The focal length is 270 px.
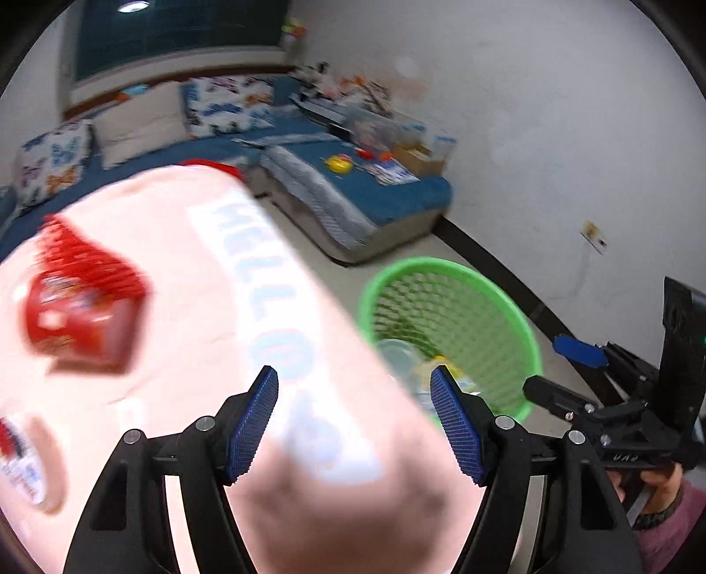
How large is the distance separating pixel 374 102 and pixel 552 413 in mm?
1853

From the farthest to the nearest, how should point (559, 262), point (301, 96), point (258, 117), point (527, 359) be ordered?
point (301, 96) → point (258, 117) → point (559, 262) → point (527, 359)

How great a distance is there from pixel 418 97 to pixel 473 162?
0.541 metres

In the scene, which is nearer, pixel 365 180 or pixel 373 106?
pixel 365 180

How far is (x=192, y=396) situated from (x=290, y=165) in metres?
1.250

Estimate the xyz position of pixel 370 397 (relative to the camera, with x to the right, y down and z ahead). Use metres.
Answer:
(0.015, 0.078, 0.210)

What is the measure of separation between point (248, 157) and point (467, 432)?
4.942ft

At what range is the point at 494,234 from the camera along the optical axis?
1354 millimetres

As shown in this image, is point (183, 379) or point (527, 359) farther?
point (527, 359)

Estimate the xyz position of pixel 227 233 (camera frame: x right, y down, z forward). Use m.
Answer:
(-0.150, -0.081, 0.298)

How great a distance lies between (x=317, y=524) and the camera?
0.450ft

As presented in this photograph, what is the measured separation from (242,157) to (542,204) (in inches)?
61.66

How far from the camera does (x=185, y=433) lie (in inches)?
2.58

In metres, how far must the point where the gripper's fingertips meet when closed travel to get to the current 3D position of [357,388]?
0.090

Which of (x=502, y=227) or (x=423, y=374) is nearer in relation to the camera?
(x=423, y=374)

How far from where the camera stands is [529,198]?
1113 millimetres

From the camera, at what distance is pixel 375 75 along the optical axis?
4.505 ft

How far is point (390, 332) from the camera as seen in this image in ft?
1.553

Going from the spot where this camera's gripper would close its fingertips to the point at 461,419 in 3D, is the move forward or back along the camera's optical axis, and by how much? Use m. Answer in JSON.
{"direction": "back", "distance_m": 0.052}

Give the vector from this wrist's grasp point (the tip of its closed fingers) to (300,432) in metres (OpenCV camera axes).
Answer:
(-0.037, 0.061, 0.049)

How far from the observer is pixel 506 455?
0.189 ft

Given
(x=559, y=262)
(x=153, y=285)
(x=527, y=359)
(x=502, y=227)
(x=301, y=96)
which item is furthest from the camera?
(x=301, y=96)

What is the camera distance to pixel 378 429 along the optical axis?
0.636ft

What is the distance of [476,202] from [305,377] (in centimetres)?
150.0

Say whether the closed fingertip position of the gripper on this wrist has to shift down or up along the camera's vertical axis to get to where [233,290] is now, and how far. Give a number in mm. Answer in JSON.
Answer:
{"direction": "up", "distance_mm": 45}

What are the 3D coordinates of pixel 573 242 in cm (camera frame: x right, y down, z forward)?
(112.1, -29.7, 101.7)

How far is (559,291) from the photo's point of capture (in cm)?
117.0
